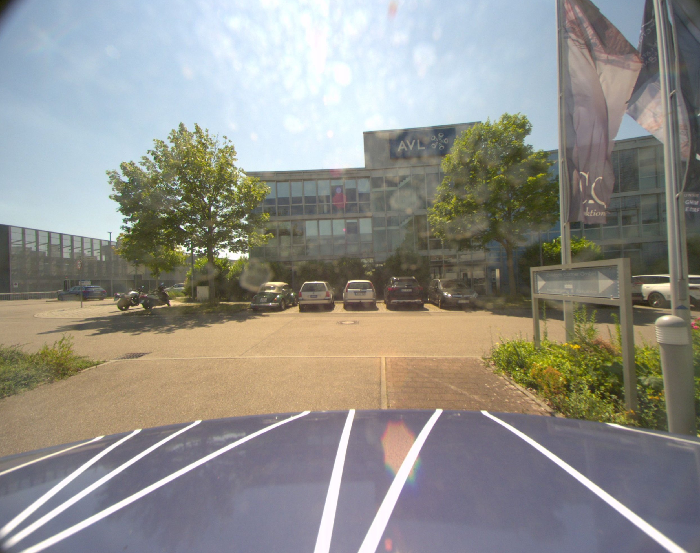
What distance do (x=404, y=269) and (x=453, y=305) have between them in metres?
6.76

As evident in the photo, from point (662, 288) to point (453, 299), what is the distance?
9.02 metres

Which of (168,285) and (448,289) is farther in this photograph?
(168,285)

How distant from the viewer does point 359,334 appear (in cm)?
802

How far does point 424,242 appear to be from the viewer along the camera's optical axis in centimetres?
2697

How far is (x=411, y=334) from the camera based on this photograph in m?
7.86

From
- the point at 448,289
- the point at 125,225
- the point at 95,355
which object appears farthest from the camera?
the point at 448,289

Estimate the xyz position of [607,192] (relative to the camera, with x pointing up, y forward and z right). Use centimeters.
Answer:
(133, 408, 411)

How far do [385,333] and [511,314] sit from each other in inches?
262

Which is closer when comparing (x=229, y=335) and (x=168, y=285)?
(x=229, y=335)

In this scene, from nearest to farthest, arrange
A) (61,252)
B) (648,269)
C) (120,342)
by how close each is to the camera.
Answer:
(120,342)
(648,269)
(61,252)

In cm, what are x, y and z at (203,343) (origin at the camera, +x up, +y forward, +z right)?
(-188, 718, -408)

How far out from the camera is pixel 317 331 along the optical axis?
8.56 m

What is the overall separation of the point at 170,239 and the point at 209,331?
674 cm

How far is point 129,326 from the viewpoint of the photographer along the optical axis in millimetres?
10088

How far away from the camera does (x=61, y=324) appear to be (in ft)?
35.0

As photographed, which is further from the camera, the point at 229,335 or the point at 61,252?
the point at 61,252

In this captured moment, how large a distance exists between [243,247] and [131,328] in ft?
23.3

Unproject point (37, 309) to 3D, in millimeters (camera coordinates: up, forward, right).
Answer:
(-2187, 17246, -20806)

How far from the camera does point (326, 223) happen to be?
22995 mm

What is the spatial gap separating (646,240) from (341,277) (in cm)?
2317

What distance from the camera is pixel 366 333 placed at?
815 centimetres

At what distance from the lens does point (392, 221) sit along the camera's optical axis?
24.7 meters
